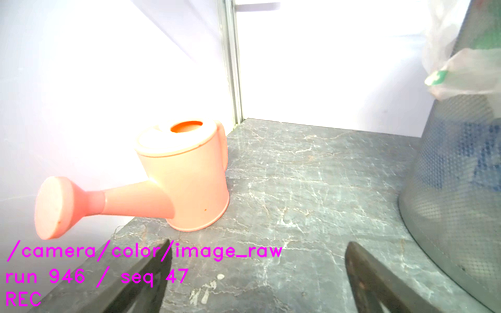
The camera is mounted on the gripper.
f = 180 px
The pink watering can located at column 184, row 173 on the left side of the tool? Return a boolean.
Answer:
true
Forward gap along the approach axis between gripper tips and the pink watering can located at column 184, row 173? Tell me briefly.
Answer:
Roughly 3.9 inches.
